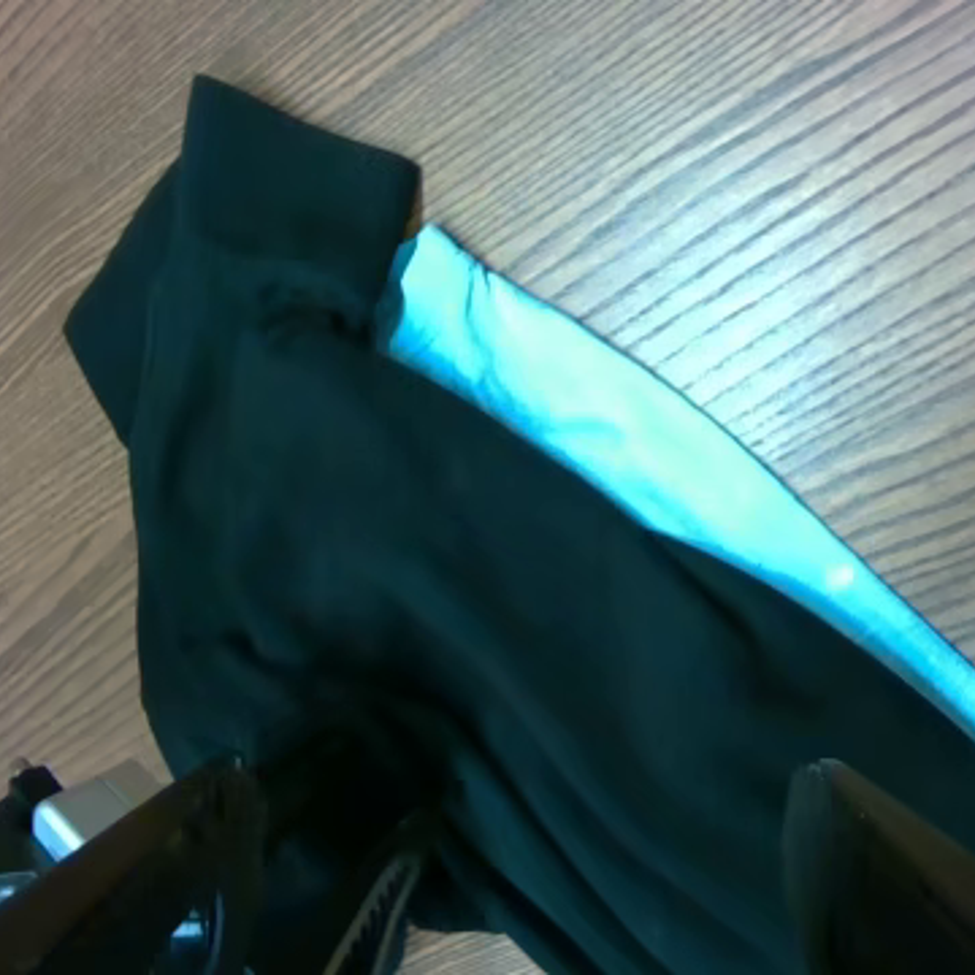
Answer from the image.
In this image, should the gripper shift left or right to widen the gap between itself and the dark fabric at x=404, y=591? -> right
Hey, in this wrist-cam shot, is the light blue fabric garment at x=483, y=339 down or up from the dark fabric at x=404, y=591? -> up
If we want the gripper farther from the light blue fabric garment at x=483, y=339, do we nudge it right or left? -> right
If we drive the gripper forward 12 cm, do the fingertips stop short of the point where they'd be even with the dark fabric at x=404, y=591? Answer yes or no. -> yes
